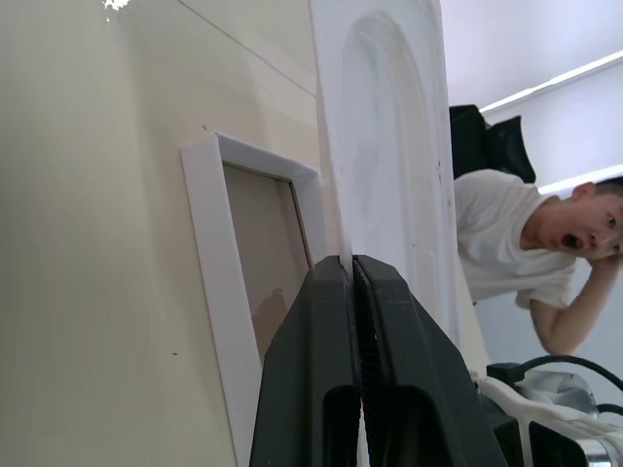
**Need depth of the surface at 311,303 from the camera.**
Roughly 7.2 cm

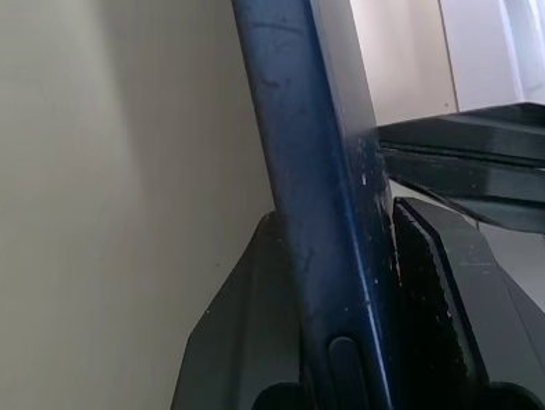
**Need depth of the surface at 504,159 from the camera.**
Roughly 12.8 cm

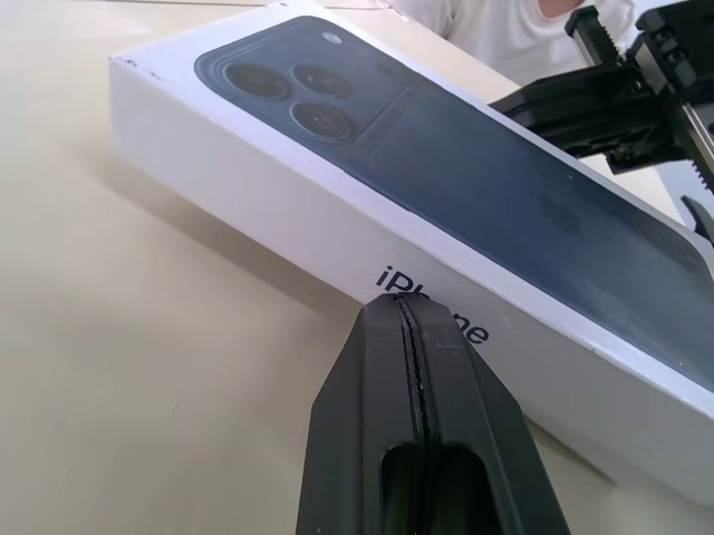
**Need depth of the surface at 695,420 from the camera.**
Roughly 9.5 cm

